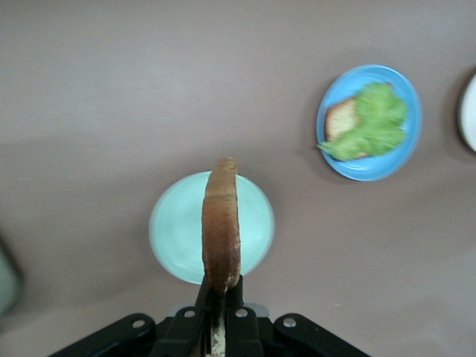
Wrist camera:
The side of the image the blue plate at pixel [367, 169] must move toward to reach the slice is the left.
toward the blue plate at pixel [367, 169], the camera-relative depth direction for the slice: farther
Sliding the slice over to the blue plate at pixel [367, 169] would move it in the image in this vertical direction: up.
